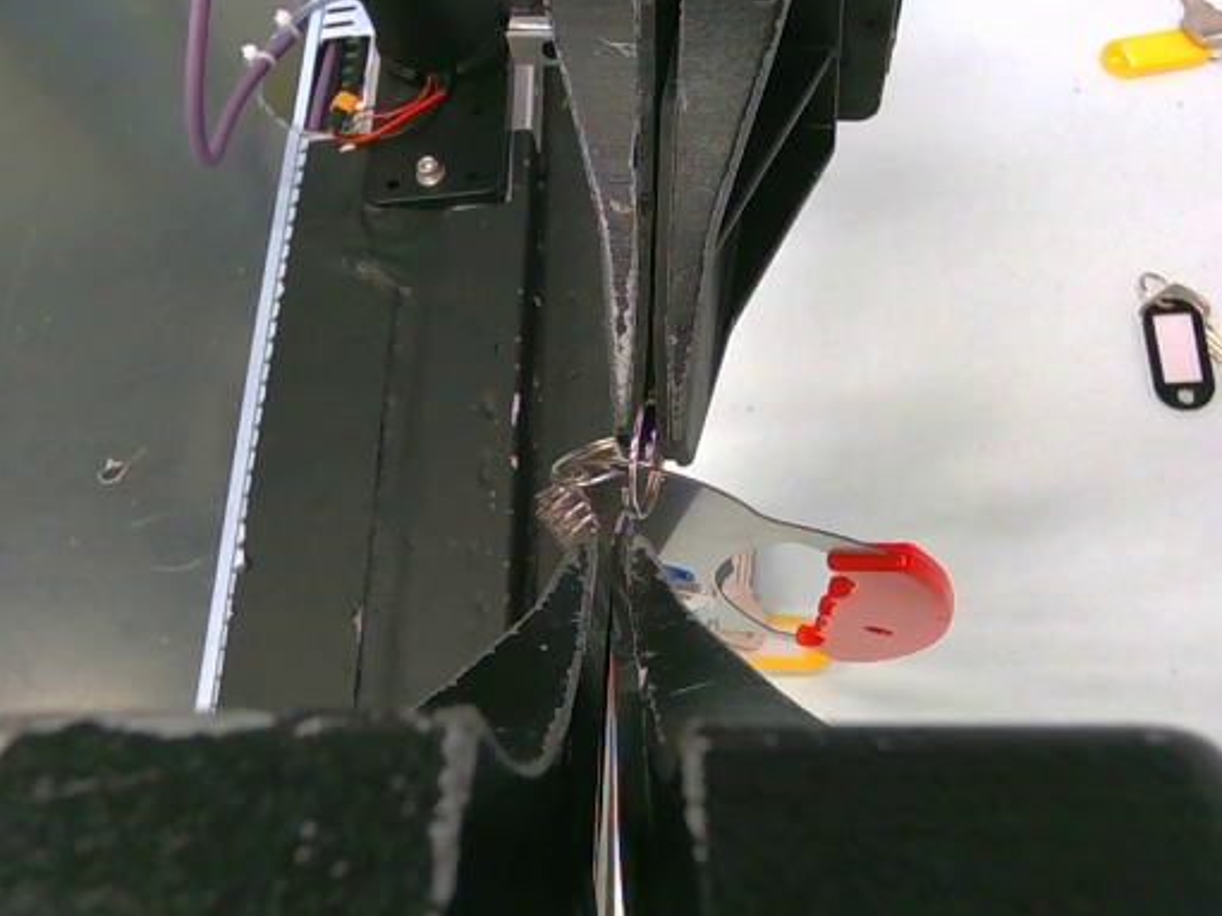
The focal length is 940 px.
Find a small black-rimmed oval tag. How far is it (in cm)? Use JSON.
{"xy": [1170, 321], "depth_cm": 37.3}
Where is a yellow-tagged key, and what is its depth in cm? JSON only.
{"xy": [1165, 51], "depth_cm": 42.2}
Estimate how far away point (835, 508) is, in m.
0.367
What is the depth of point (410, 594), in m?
0.373
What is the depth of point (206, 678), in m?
0.374
